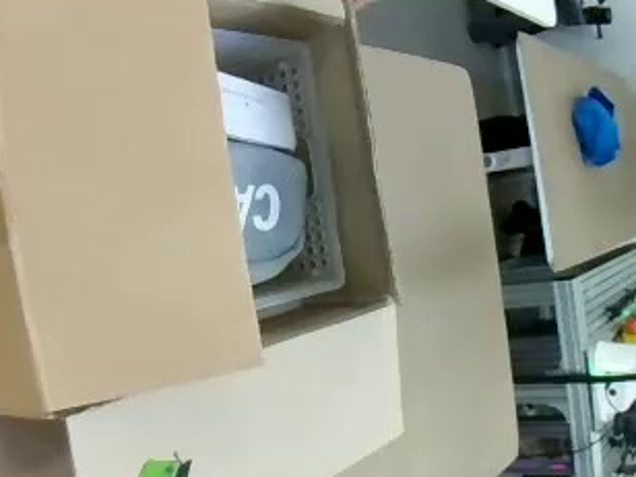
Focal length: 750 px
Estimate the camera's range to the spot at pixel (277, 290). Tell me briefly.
Depth: 63.2 cm.
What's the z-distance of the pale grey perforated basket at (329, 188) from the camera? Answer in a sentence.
That's 66.5 cm.
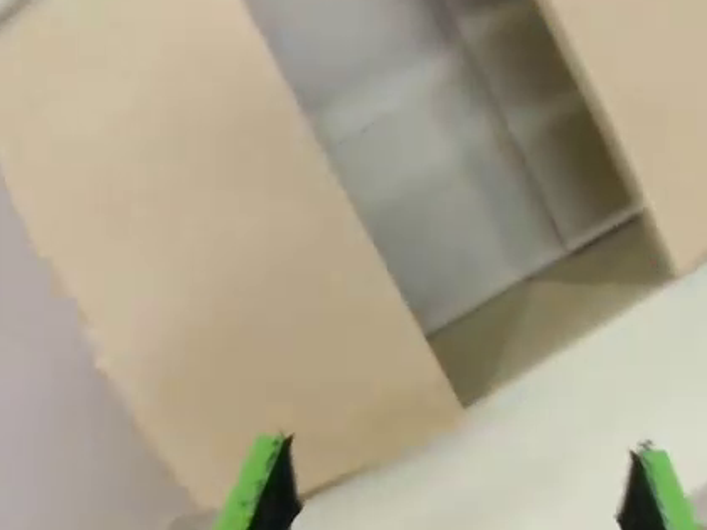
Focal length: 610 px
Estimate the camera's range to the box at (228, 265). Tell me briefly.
Depth: 22.9 cm.
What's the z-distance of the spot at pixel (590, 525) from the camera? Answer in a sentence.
That's 26.6 cm.
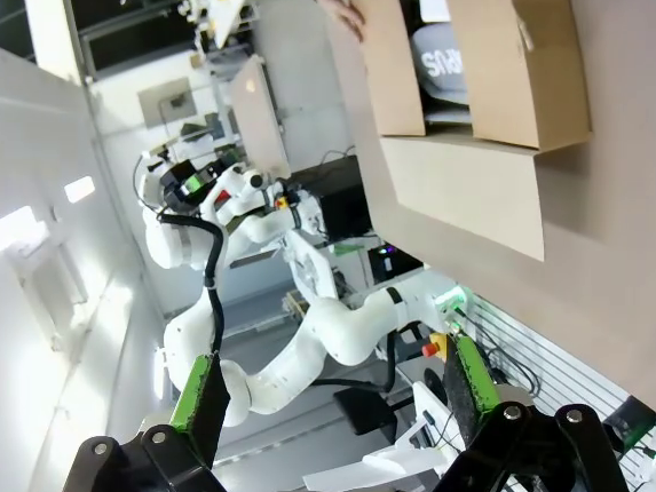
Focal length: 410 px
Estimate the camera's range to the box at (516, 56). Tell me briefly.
Depth: 34.5 cm.
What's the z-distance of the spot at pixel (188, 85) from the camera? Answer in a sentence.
That's 571.2 cm.
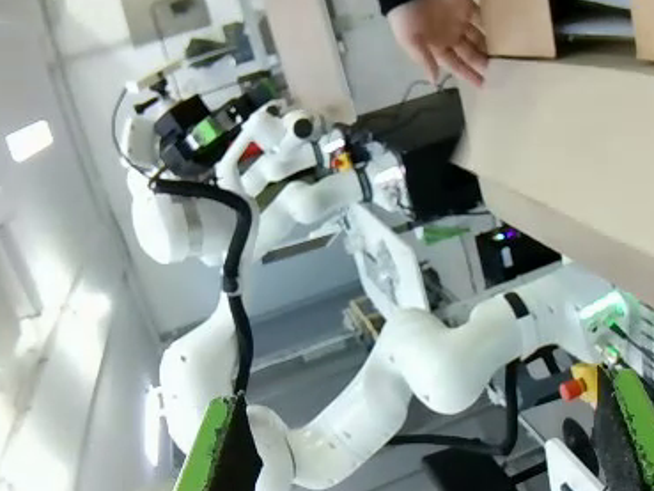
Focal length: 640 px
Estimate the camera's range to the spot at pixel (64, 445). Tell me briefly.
Depth: 309.9 cm.
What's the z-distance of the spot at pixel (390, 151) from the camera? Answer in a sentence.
That's 206.6 cm.
